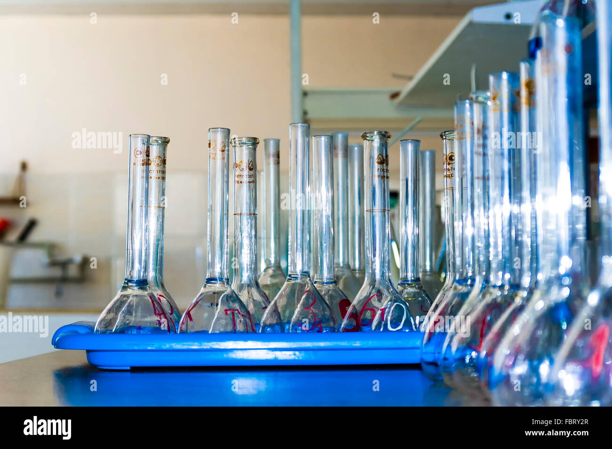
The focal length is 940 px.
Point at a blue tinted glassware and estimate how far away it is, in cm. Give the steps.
Pixel: (217, 286)
Edge pixels: (217, 332), (219, 128)
Span in pixels = √((219 − 217)² + (332 − 128)²) = 204 px
Actual span ≈ 17.4 cm
Distance = focal length × actual span ÷ span in pixels = 940 × 17.4 ÷ 204 = 80.2 cm
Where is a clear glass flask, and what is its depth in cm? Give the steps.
Pixel: (559, 222)
Edge pixels: (531, 403), (574, 11)
Span in pixels = √((574 − 531)² + (403 − 11)²) = 394 px
Actual span ≈ 24.6 cm
Distance = focal length × actual span ÷ span in pixels = 940 × 24.6 ÷ 394 = 58.7 cm
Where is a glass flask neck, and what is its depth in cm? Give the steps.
Pixel: (561, 147)
Edge pixels: (559, 16), (563, 273)
Span in pixels = √((563 − 559)² + (273 − 16)²) = 257 px
Actual span ≈ 16.1 cm
Distance = focal length × actual span ÷ span in pixels = 940 × 16.1 ÷ 257 = 58.9 cm
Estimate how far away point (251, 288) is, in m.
0.835
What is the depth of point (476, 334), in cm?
65.6
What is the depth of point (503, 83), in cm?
65.1
